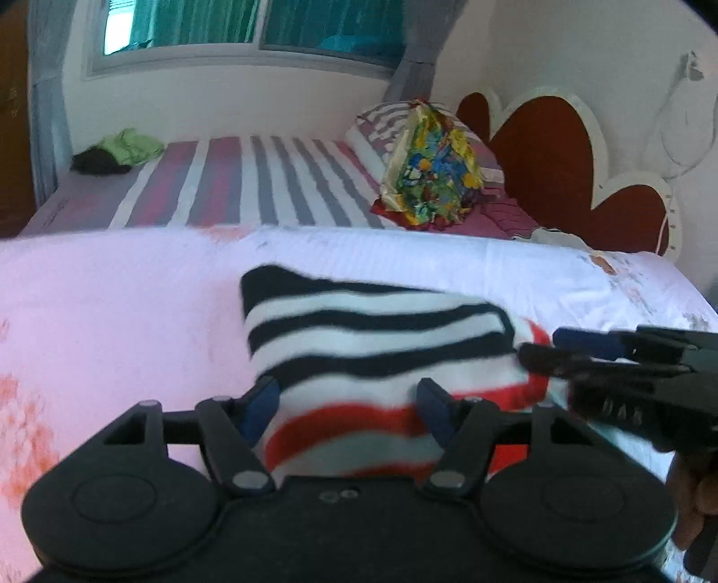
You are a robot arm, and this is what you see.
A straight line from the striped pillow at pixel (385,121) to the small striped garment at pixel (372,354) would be one hundred forty-four centimetres long.
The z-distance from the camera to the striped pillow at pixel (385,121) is one hundred thirty-three centimetres.
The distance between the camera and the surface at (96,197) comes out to ninety-two centimetres.
